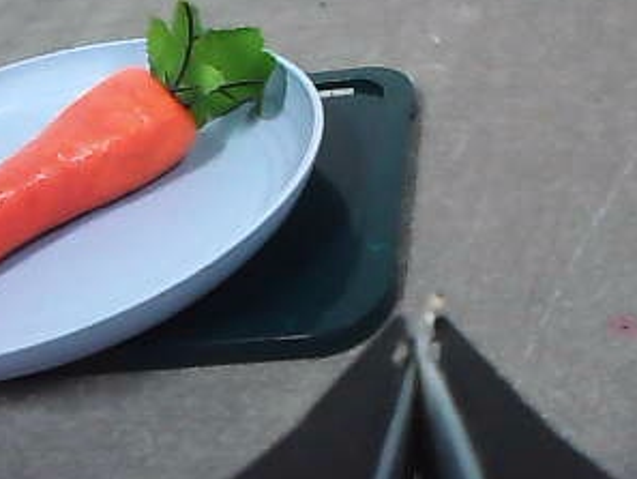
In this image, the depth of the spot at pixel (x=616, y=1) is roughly forty-three centimetres.
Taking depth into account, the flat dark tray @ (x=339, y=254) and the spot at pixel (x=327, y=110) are ten centimetres apart.
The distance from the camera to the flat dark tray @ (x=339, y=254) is thirty-two centimetres.
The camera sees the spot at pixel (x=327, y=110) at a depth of forty centimetres.
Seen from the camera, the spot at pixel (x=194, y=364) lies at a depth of thirty-one centimetres.
